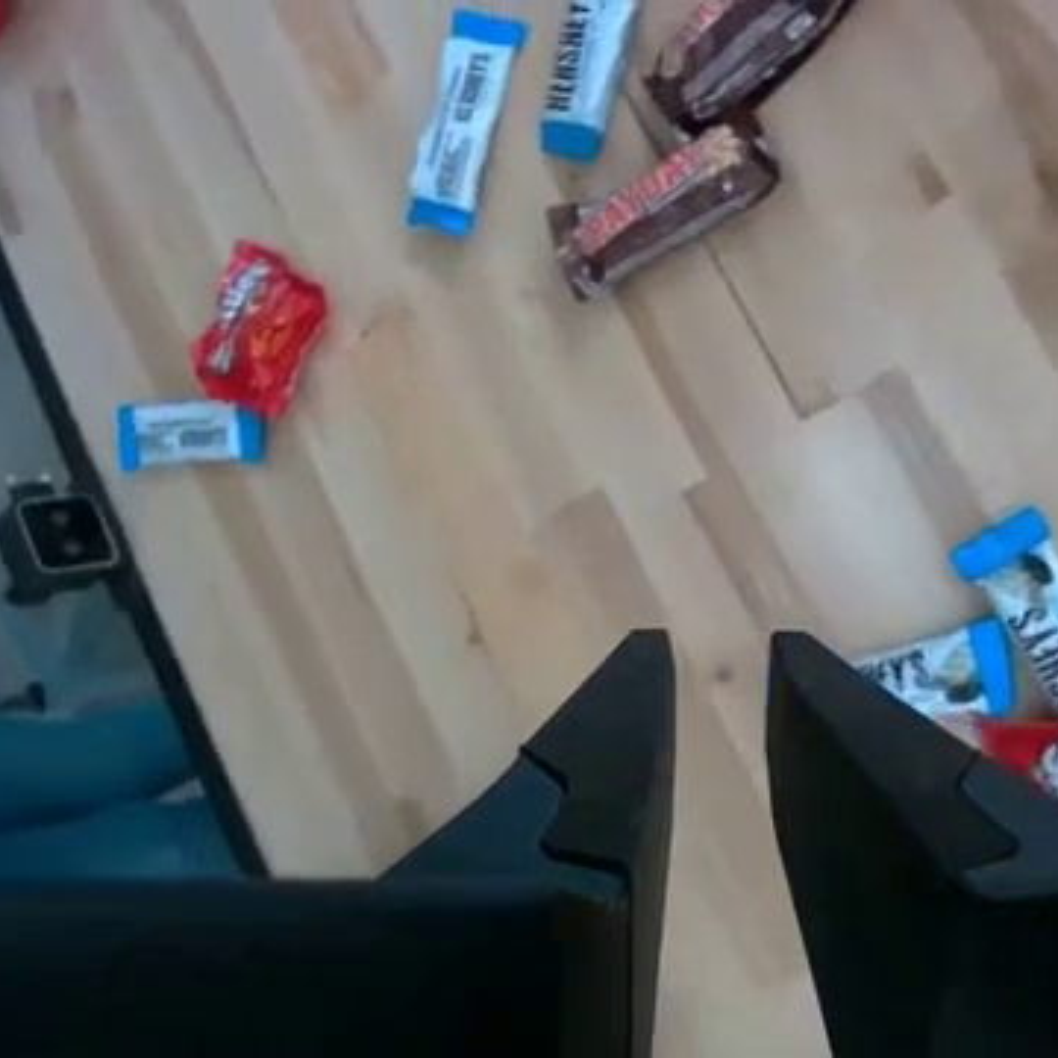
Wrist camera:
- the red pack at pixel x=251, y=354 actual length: 7 cm
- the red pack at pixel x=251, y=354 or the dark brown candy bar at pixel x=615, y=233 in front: the dark brown candy bar
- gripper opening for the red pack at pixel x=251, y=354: 5 cm
